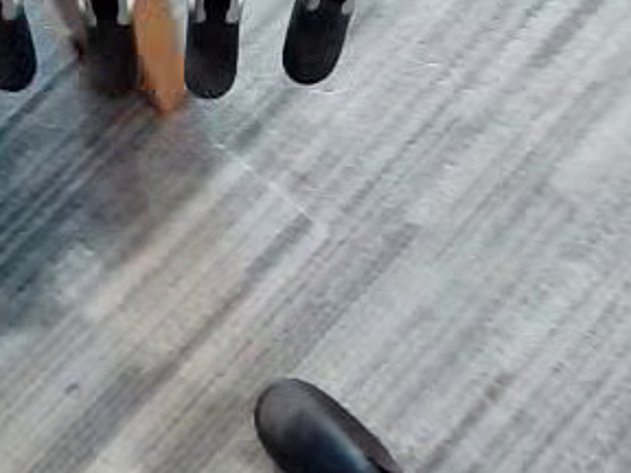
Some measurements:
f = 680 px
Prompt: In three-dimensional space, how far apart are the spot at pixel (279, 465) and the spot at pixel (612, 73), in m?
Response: ~0.462 metres

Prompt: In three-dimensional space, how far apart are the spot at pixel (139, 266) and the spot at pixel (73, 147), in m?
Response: ~0.133 metres

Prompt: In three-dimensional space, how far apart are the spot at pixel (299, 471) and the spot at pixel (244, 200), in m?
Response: ~0.237 metres

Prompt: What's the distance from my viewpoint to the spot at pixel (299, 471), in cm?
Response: ~54.1 centimetres

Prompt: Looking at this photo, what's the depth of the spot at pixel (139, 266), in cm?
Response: ~59.6 centimetres

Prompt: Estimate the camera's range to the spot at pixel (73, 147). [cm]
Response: ~61.9 centimetres

